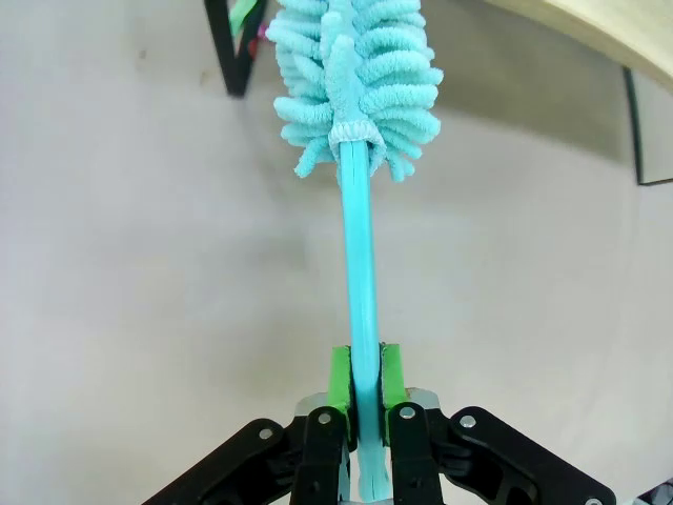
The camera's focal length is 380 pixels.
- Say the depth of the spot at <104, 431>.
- The spot at <104, 431> has a depth from the camera of 23.4 centimeters.
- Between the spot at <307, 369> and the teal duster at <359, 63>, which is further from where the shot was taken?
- Of the teal duster at <359, 63> and the spot at <307, 369>, the more distant from the viewpoint is the spot at <307, 369>.
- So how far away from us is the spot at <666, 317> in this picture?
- The z-distance from the camera to the spot at <666, 317> is 32.6 centimeters.
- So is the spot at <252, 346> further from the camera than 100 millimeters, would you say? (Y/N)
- Y
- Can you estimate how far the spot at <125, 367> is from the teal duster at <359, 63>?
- The segment joining the teal duster at <359, 63> and the spot at <125, 367> has a length of 24.8 centimeters.
